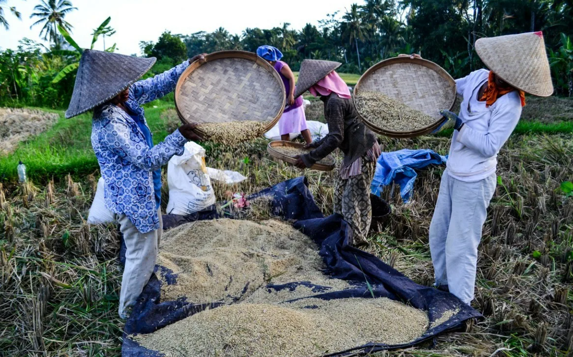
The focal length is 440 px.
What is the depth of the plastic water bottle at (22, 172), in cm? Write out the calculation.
Edges: (20, 161), (23, 182)
Physical size ≈ 22.2 cm
Size in pixels = √((23 − 20)² + (182 − 161)²) = 21 px
Depth = focal length × physical size ÷ size in pixels = 440 × 22.2 ÷ 21 = 465.1 cm
